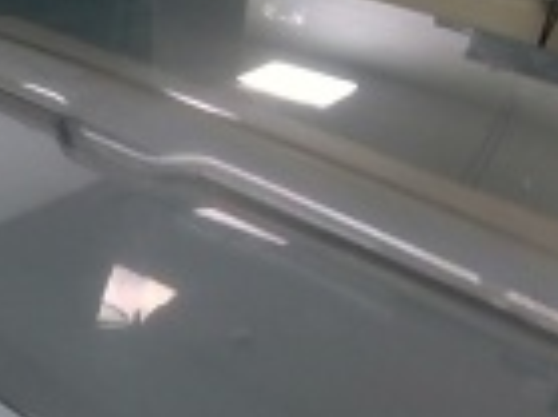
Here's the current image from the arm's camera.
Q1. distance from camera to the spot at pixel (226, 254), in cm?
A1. Around 19.6 centimetres

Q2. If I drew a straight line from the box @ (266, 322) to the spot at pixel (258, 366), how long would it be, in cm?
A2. Around 1.2 centimetres

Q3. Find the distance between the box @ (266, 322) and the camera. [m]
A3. Around 0.197 metres

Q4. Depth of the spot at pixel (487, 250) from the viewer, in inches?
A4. Around 7.0 inches

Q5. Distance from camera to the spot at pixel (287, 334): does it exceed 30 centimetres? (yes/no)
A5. No

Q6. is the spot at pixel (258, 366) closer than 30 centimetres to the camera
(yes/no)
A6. Yes

